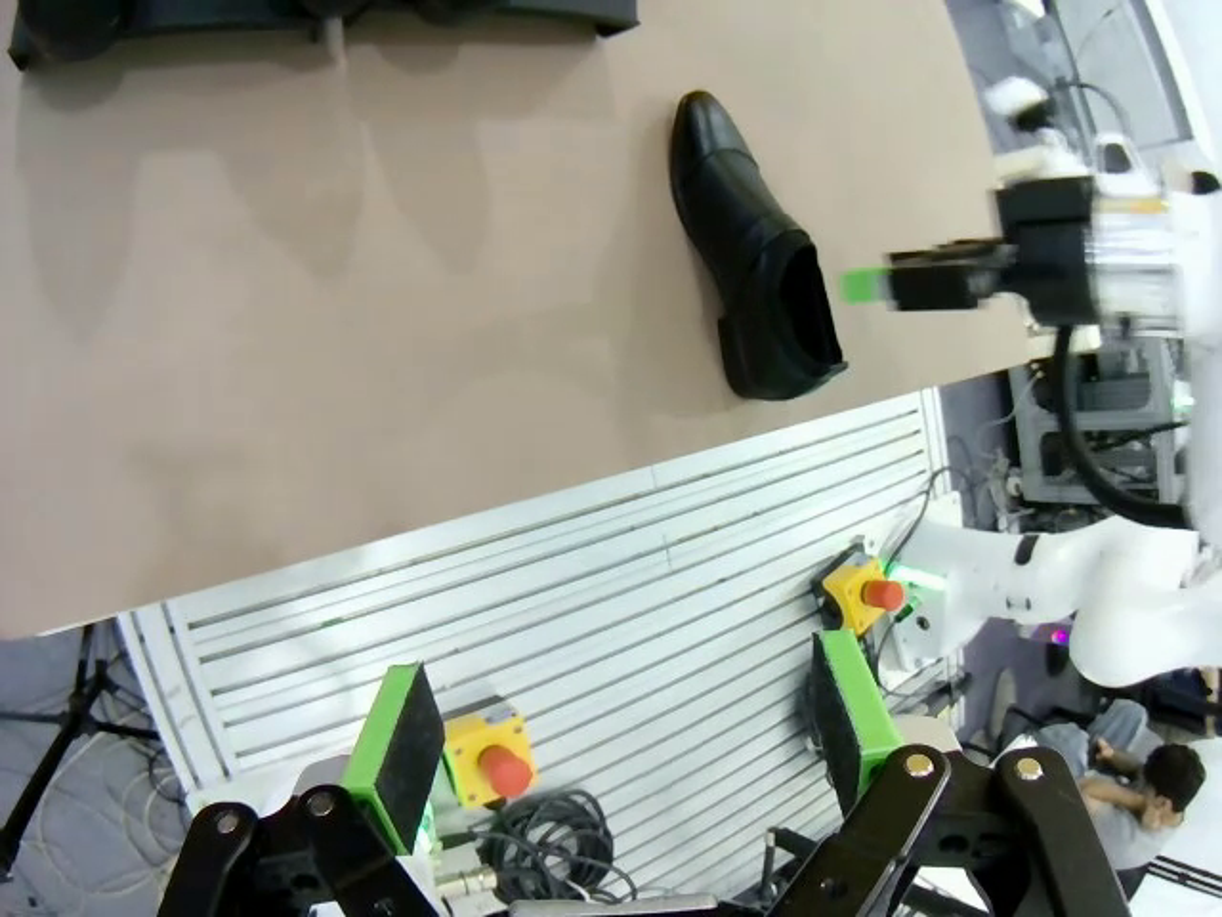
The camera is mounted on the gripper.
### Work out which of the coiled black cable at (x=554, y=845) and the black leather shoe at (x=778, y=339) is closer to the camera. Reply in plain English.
The black leather shoe is the nearer one.

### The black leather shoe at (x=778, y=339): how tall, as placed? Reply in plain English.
It's 8.7 centimetres tall.

